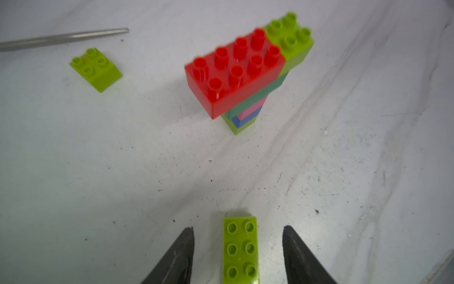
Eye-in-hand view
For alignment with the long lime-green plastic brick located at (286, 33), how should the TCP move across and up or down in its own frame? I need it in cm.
Right by 3.3 cm, up by 10.1 cm.
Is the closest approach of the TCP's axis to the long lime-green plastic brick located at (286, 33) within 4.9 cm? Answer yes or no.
No.
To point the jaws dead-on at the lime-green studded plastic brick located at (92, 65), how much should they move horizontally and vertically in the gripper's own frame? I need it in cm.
Left by 13.9 cm, up by 8.1 cm.
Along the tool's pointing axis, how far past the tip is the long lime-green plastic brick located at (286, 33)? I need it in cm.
6.1 cm.
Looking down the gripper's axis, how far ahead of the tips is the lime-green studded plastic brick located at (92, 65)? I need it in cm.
10.8 cm.
